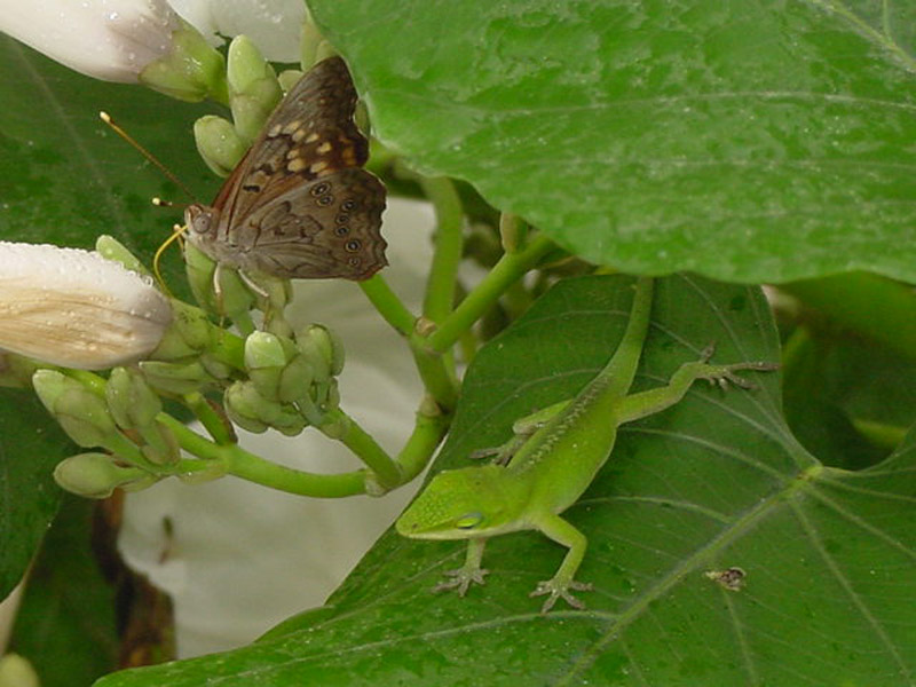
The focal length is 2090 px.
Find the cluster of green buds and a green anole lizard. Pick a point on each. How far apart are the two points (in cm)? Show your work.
Cluster of green buds: pixel (190, 381), depth ≈ 26.8 cm
Green anole lizard: pixel (553, 464), depth ≈ 27.6 cm
Offset in the image plane ≈ 4.8 cm
Depth offset = 27.6 - 26.8 = 0.8 cm
Distance = √(offset in the image plane² + depth offset²) = √(4.8² + 0.8²) = 4.9 cm
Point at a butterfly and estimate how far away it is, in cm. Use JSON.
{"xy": [301, 190], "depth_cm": 27.1}
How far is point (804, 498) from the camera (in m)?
0.279
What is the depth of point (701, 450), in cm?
28.3
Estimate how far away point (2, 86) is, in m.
0.321
